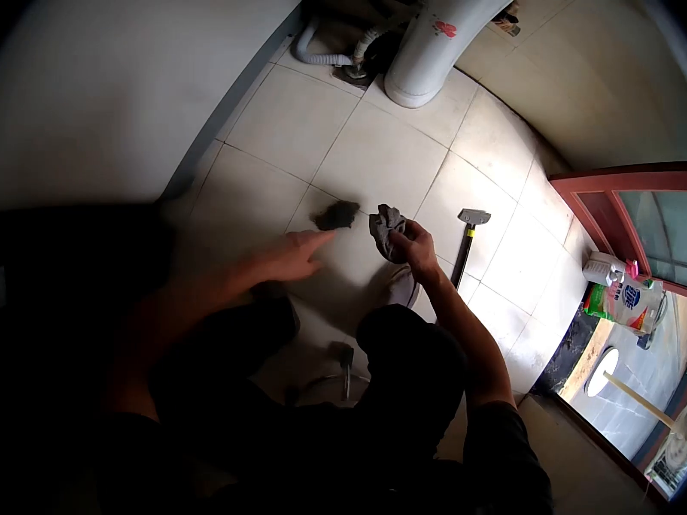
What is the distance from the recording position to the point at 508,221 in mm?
733

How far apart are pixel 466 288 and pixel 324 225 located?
47.6 centimetres

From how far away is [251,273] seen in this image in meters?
0.34

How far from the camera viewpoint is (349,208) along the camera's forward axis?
711 millimetres

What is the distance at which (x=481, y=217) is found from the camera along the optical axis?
72.4 centimetres

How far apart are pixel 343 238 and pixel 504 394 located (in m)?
0.56

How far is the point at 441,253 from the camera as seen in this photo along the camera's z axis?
75.0 cm

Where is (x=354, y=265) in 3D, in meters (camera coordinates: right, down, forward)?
(0.032, 0.022, 0.751)

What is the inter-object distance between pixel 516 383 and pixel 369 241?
0.89 m

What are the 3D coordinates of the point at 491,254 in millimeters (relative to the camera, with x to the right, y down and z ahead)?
(472, -10, 747)

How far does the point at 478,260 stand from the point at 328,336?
525 millimetres

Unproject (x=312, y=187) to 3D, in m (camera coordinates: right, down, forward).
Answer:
(-0.085, -0.195, 0.712)

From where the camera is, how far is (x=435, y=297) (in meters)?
0.48

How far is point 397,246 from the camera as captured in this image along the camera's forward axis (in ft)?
1.72

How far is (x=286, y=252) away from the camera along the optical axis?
37.2cm

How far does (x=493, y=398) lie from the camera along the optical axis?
30.6 cm

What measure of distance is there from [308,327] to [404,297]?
30.5 centimetres

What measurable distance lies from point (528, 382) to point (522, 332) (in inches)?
11.65
